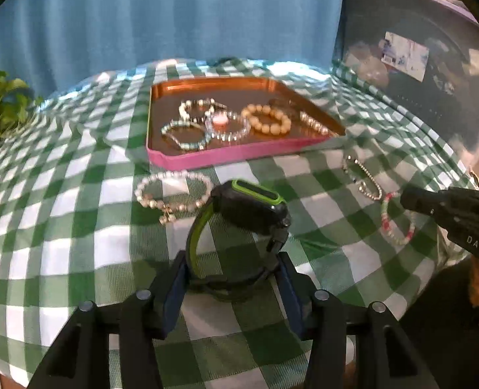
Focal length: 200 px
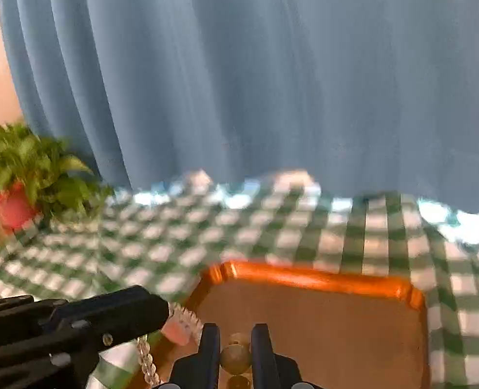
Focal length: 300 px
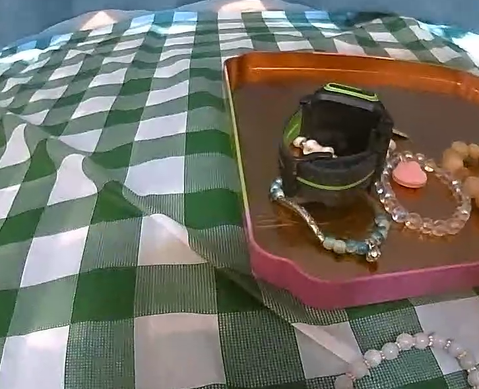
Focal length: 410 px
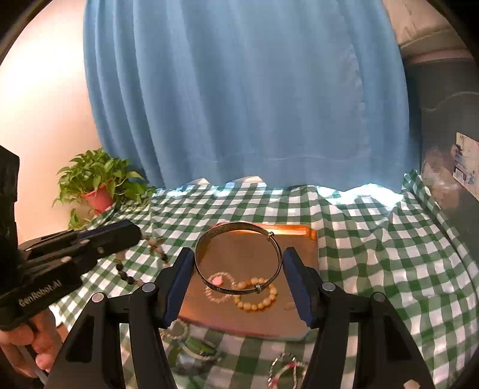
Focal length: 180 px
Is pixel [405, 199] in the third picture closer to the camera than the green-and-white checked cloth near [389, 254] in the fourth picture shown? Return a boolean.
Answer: True
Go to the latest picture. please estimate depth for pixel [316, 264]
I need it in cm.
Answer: 30.1 centimeters.
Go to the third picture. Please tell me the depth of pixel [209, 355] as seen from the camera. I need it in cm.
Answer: 13.1 centimeters.
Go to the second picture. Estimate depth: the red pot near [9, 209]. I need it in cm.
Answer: 53.2 centimeters.
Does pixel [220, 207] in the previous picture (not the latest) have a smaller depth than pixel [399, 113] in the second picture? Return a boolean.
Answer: True
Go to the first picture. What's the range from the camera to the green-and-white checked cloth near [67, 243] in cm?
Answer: 11.5 centimeters.
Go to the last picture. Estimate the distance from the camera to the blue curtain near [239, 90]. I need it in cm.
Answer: 47.9 centimeters.
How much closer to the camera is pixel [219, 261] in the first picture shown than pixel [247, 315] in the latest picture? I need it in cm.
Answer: 12.4 centimeters.
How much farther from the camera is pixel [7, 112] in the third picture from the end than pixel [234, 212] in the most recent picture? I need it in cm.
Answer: 16.5 centimeters.
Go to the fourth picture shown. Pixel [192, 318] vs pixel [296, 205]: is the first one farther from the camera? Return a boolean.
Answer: False
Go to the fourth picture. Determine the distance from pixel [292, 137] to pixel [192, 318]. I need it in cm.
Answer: 47.3 centimeters.
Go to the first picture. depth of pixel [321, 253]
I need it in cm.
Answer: 13.5 centimeters.
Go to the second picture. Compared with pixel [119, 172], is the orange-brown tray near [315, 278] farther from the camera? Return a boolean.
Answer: False
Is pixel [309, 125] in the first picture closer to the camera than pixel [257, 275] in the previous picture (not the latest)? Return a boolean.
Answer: False
